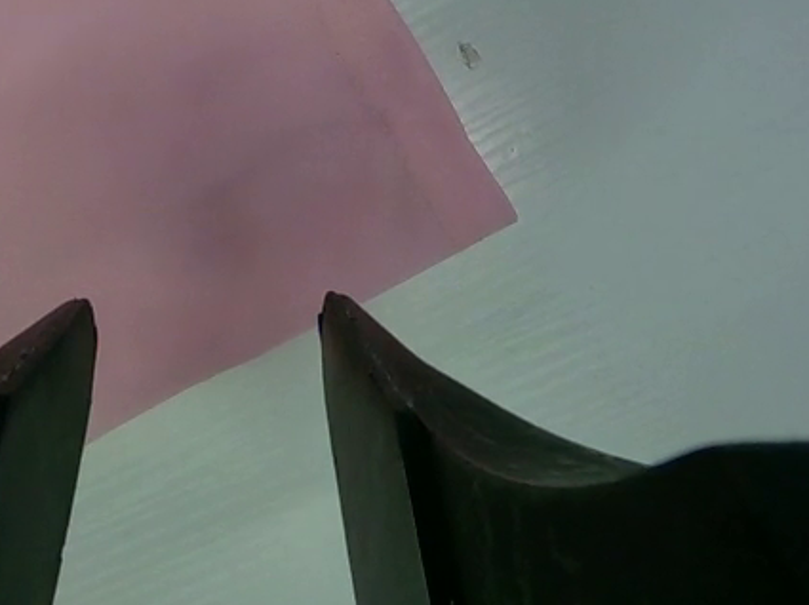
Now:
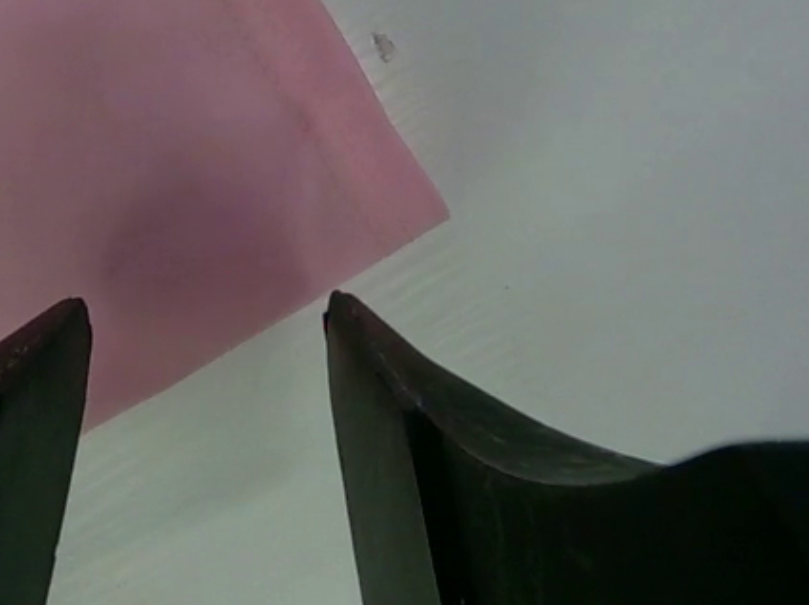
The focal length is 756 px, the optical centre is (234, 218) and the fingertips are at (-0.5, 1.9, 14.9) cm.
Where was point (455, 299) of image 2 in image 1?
[530, 298]
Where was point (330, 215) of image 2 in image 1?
[405, 213]
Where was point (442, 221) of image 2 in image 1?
[511, 223]
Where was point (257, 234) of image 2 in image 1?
[337, 228]
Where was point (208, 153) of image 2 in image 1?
[295, 153]
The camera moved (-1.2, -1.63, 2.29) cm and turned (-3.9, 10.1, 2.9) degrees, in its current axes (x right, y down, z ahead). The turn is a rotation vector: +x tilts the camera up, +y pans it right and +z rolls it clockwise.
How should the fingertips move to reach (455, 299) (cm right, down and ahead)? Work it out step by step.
In image 1: (530, 298)
Lens distortion: small
With the camera's turn undone = (530, 298) rotated by (3.9, -10.1, -2.9) degrees = (386, 232)
Parallax in x = 386 − 455 = -69 px
Pixels from centre = 386 − 234 = 152 px
Depth = (focal length × move right − pixels from centre × move ahead) ÷ parallax = (756 × (-1.2) − 152 × 2.29) ÷ (-69) = (-907.2 − 348.08) ÷ (-69) = -1255.28 ÷ (-69) = 18.2 cm
Right of the camera = (x − centre x) × depth ÷ focal length = (455 − 234) × 18.2 ÷ 756 = 5.3 cm
Down from the camera = (y − centre y) × depth ÷ focal length = (299 − 218) × 18.2 ÷ 756 = 1.9 cm
Offset = (right, down, depth) − fingertips = (5.3, 1.9, 18.2) − (-0.5, 1.9, 14.9) = (5.8, 0.0, 3.3) cm
Between the fingers? no
